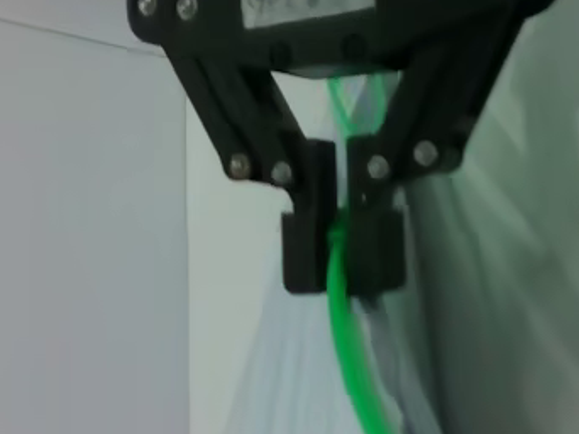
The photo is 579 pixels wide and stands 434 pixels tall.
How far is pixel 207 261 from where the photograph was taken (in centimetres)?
61.9

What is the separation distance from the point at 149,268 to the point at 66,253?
0.171 feet

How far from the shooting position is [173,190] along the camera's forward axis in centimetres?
69.2

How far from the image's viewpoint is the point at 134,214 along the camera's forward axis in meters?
0.670

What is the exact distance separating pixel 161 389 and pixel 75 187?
0.155 m

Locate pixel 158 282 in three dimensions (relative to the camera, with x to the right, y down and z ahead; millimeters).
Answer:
(-82, 41, 641)

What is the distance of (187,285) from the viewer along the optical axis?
64.7 centimetres

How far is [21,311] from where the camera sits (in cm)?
59.9

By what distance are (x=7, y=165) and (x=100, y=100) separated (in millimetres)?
92

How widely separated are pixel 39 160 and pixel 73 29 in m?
0.135

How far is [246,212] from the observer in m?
0.561

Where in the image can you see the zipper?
[373,428]

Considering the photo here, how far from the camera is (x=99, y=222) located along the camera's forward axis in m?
0.657

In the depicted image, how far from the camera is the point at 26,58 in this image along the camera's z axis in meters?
0.730

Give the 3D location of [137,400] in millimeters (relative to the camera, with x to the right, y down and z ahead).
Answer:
(-86, 105, 585)
